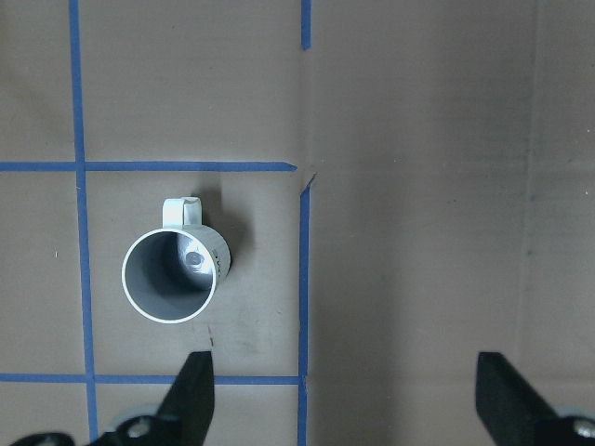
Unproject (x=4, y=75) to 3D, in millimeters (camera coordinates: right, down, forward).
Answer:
(-313, -153, 449)

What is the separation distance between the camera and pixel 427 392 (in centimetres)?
49.6

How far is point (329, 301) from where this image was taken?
482 mm

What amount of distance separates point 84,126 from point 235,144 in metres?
0.160

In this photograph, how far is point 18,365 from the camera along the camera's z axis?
19.39 inches

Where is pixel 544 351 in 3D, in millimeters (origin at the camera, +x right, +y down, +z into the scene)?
(270, 146, 489)

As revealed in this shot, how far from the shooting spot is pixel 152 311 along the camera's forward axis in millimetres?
393

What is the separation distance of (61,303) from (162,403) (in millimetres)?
443

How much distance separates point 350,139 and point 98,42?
0.278 meters

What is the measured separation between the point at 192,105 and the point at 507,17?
0.334 m

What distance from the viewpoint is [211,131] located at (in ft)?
1.501

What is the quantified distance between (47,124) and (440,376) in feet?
1.670

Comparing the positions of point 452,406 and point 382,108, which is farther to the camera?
point 452,406

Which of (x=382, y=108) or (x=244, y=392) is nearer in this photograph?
(x=382, y=108)

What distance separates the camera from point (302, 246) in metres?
0.474

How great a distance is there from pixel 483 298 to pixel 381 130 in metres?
0.217

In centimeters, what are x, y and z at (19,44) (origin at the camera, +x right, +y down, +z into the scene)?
(-29.4, -18.4, 44.4)

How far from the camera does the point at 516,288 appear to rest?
1.572 ft

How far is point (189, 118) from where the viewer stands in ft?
1.494

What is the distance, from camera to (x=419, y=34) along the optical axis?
0.443 metres
